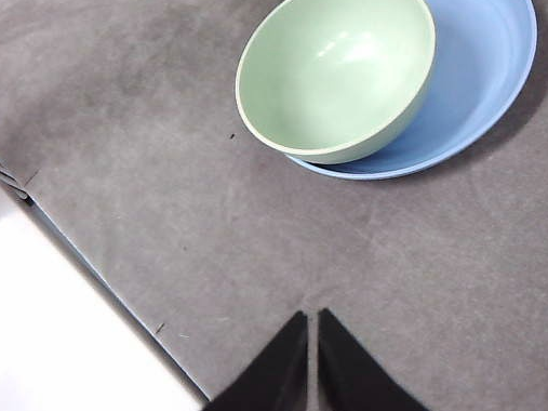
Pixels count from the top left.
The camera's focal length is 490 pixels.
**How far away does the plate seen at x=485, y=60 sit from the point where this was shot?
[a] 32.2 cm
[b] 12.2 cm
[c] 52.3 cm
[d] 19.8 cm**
[a]

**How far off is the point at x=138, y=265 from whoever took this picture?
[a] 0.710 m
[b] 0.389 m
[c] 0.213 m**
[b]

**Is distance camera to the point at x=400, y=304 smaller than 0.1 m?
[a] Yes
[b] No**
[b]

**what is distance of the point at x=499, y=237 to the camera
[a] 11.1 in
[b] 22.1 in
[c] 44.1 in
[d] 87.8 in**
[a]

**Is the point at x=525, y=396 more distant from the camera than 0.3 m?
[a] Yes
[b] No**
[b]

